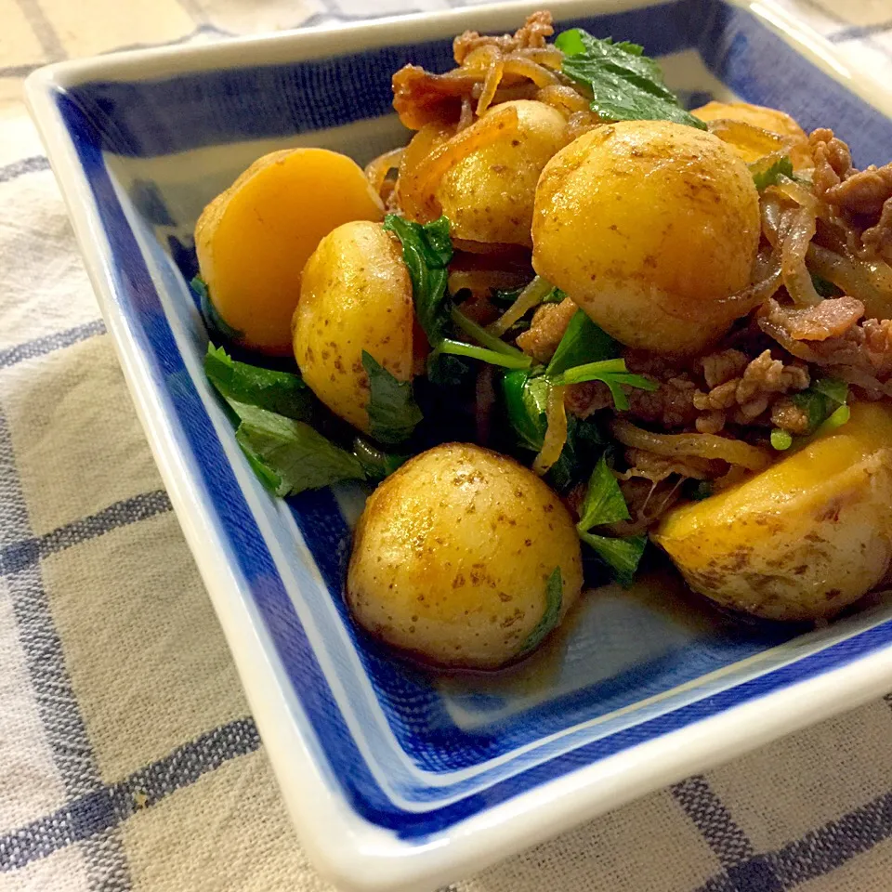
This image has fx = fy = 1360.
> How wide does the hand have to open to take the shredded beef at (748, 392)?
1.3 cm
> What's the grasp width for the potato at (460, 557)?
3.9 cm
> Given the potato at (460, 557) and the halved potato at (275, 236), return the one closer to the camera.
The potato
> Measure the halved potato at (275, 236) for me, longest side.
4.0 cm
